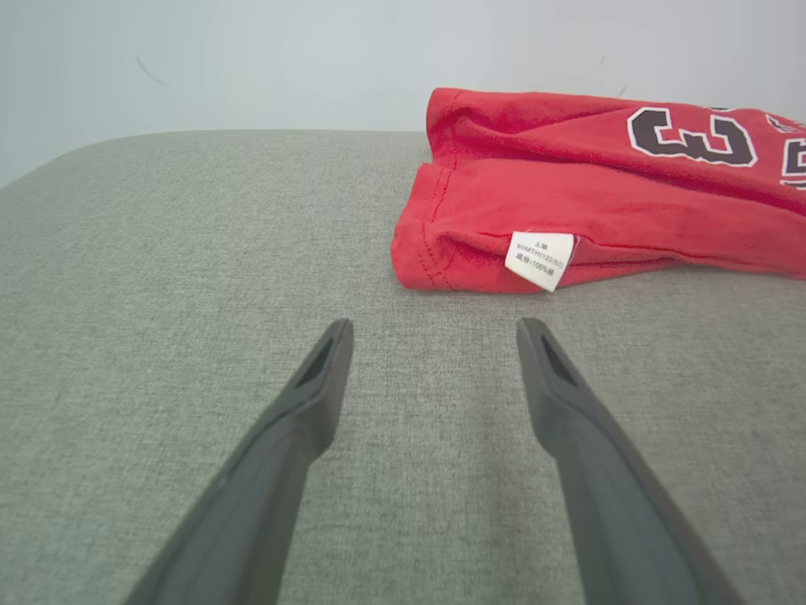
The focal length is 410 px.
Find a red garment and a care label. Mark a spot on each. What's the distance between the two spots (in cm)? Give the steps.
Red garment: at (682, 183), depth ≈ 22.8 cm
Care label: at (540, 250), depth ≈ 17.1 cm
Offset across the image ≈ 10.8 cm
Depth offset = 22.8 − 17.1 = 5.7 cm
Distance = √(offset across the image² + depth offset²) = √(10.8² + 5.7²) = 12.2 cm
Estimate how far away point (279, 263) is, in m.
0.20
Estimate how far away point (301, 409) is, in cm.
7.9
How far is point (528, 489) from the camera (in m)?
0.13
